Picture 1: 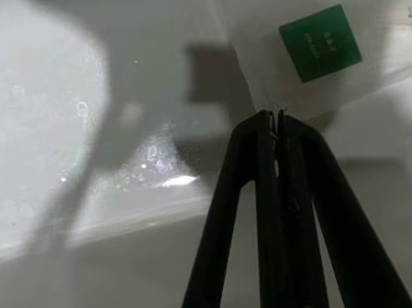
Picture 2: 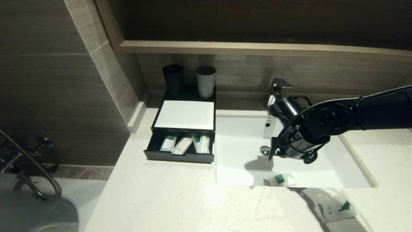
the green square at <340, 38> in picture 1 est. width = 2.8 cm
